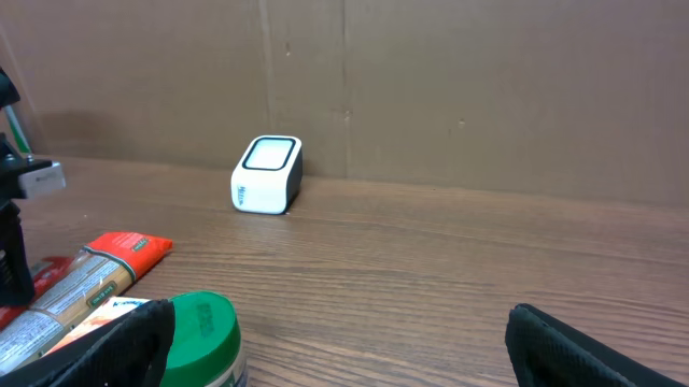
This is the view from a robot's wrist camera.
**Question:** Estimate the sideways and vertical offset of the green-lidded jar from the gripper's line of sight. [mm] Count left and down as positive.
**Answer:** [81, 108]

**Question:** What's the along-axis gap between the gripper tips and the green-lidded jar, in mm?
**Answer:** 75

